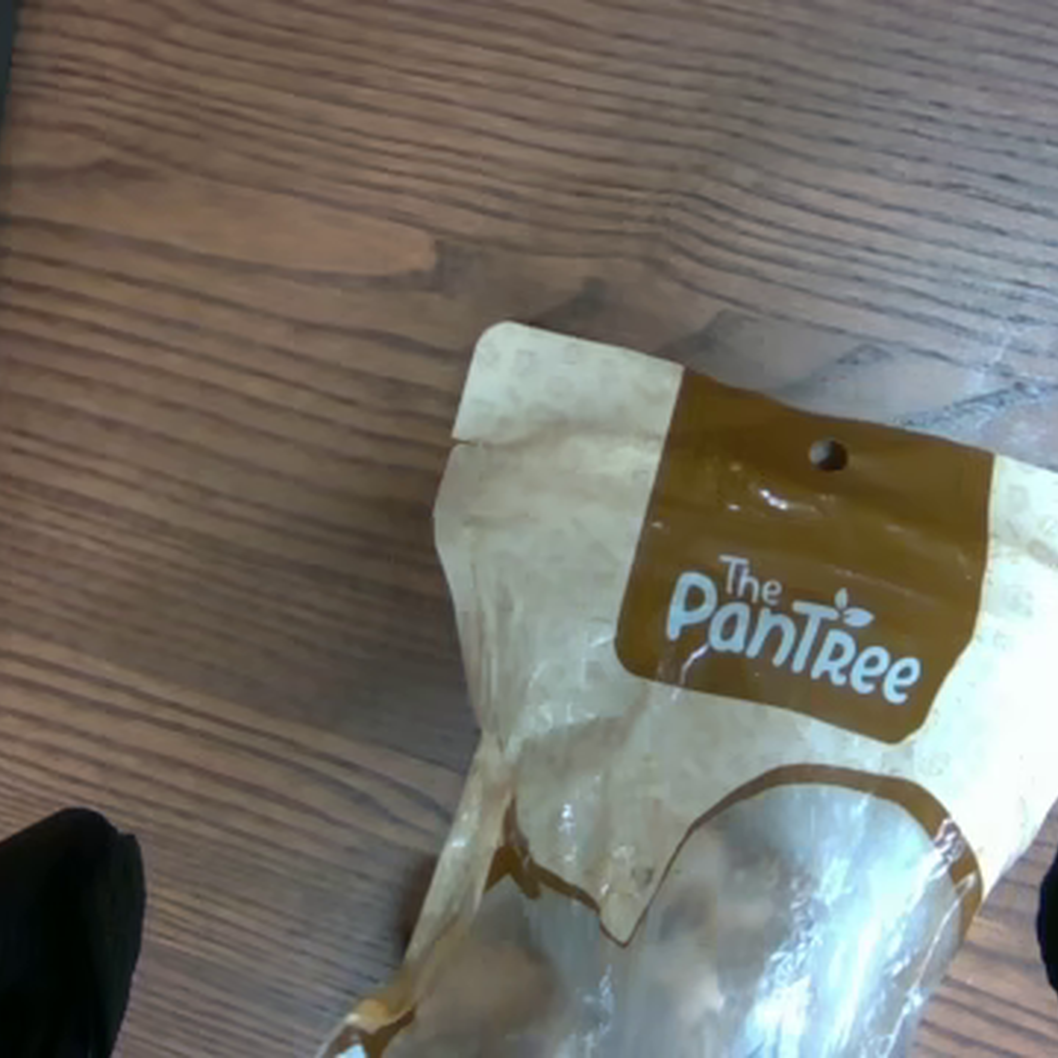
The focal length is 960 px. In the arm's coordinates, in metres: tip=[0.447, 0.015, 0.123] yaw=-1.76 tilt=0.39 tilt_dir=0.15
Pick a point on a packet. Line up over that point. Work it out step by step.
Packet: pixel (806, 612)
Spot straight below the gripper: (634, 669)
Error right in the image ≈ 0.033 m
Error up in the image ≈ 0.010 m
Image right, in the arm's axes = (cos(yaw), sin(yaw)) = (cos(-1.76), sin(-1.76)) = (-0.188, -0.982)
Image up, in the arm's axes = (-sin(yaw), cos(yaw)) = (0.982, -0.188)
Move = error right × image right + error up × image up = 0.033 × (-0.188, -0.982) + 0.010 × (0.982, -0.188) = (0.004, -0.034) m
New position = tip + move = (0.447, 0.015) + (0.004, -0.034) = (0.451, -0.019) m
Distance to move = √(0.004² + (-0.034)²) = 0.034 m
Lined up before moving (within 0.02 m)? 0.034 ≥ 0.02, so no
